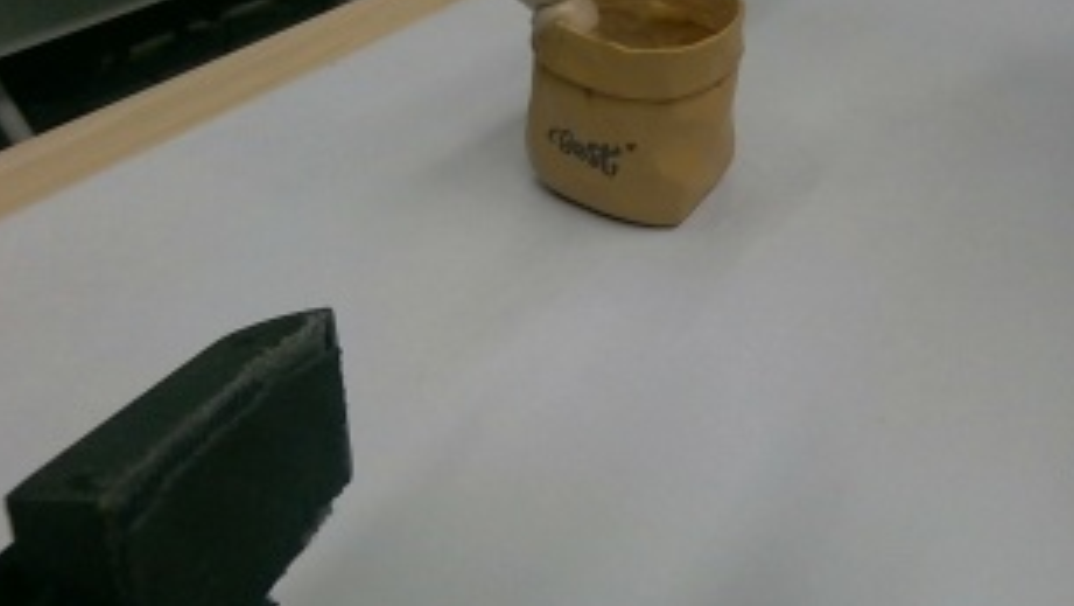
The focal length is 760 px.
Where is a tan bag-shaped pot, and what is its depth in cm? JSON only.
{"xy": [634, 82], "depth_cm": 25.8}
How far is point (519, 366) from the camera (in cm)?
25.2
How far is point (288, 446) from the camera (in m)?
0.072
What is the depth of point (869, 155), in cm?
34.6
